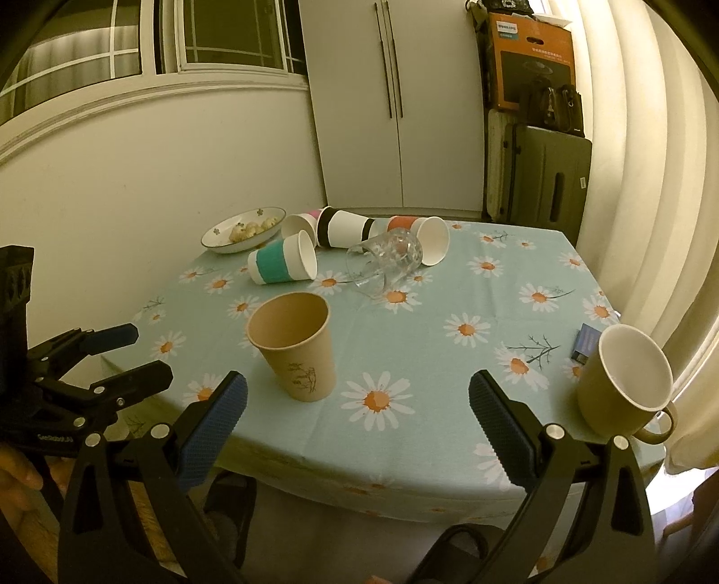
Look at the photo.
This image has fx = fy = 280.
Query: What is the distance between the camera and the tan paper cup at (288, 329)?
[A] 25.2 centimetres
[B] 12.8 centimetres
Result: [A] 25.2 centimetres
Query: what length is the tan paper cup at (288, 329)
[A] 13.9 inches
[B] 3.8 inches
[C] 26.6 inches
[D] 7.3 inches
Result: [B] 3.8 inches
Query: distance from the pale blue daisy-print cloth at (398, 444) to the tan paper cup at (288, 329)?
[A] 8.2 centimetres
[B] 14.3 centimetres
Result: [B] 14.3 centimetres
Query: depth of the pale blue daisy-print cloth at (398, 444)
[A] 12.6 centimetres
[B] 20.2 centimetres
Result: [B] 20.2 centimetres
